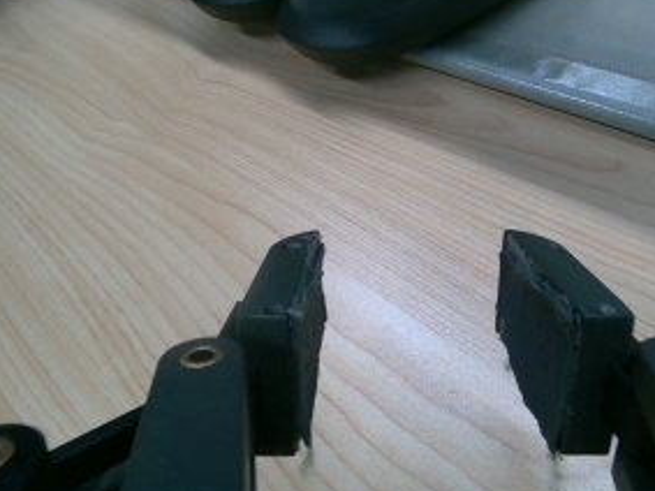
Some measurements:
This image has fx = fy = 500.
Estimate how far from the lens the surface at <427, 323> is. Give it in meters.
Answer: roughly 0.166 m
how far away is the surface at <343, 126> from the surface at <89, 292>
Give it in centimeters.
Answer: roughly 13.4 cm
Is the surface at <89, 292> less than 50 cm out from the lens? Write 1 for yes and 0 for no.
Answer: 1
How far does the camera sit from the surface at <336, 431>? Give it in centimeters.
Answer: roughly 15.5 cm
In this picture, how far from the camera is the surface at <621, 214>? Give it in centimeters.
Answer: roughly 16.7 cm
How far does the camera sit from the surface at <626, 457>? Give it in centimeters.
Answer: roughly 6.9 cm
